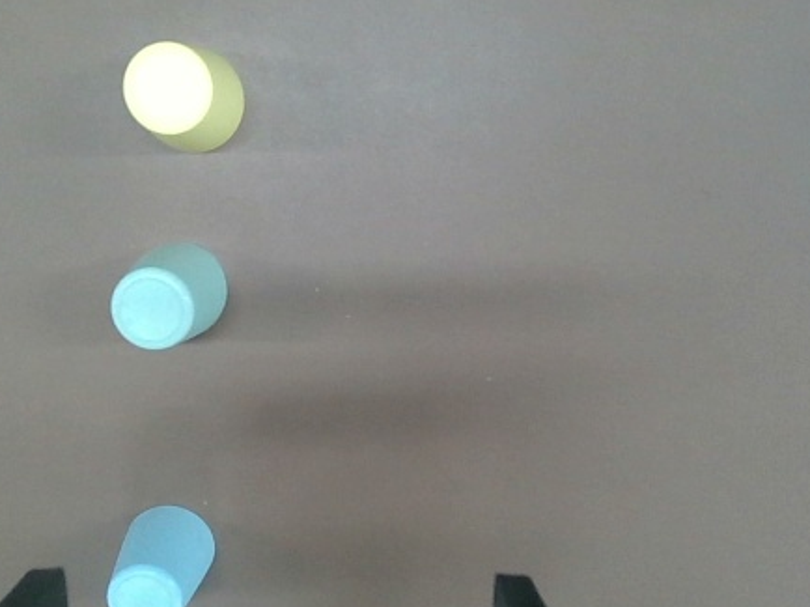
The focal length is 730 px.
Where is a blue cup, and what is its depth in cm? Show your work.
Location: (167, 557)
Endpoints: (120, 552), (197, 587)
Size in pixels = sqrt((197 - 120)^2 + (587 - 552)^2) = 85 px
Physical size: about 6.4 cm
Distance = focal length * physical size / size in pixels = 730 * 6.4 / 85 = 55.0 cm
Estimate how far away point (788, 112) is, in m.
0.532
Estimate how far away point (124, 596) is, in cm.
52.5
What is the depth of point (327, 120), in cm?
53.7
